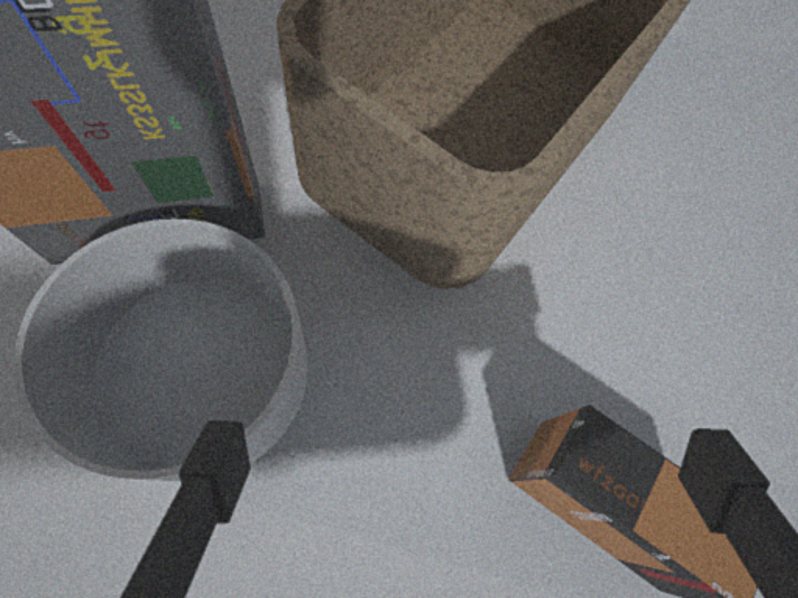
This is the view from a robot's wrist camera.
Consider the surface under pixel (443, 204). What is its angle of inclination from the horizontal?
around 90 degrees
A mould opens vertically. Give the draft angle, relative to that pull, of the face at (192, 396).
around 90 degrees
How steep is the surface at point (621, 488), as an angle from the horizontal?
around 0 degrees
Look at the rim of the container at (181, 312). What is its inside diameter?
around 0.065 meters
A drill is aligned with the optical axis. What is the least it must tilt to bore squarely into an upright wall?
around 69 degrees
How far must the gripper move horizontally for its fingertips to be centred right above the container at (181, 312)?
around 0.078 meters
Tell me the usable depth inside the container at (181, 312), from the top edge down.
around 0.037 meters
